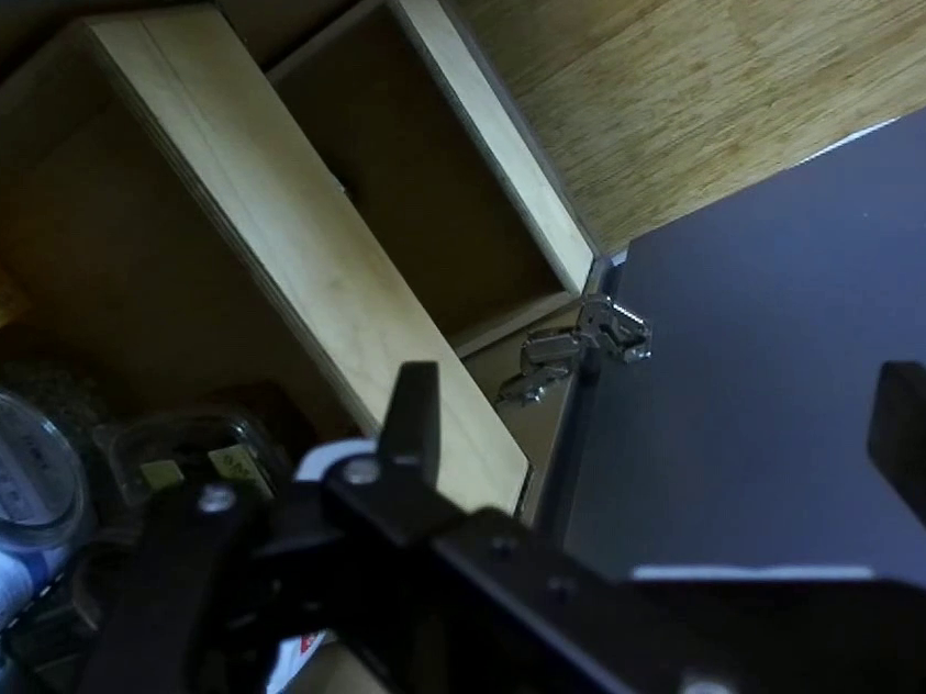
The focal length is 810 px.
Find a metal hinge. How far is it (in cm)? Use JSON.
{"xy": [612, 329], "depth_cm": 60.7}
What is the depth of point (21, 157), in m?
0.442
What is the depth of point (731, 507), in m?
0.391
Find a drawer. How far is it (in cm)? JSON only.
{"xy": [408, 119], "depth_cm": 75.0}
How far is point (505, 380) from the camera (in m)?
0.651
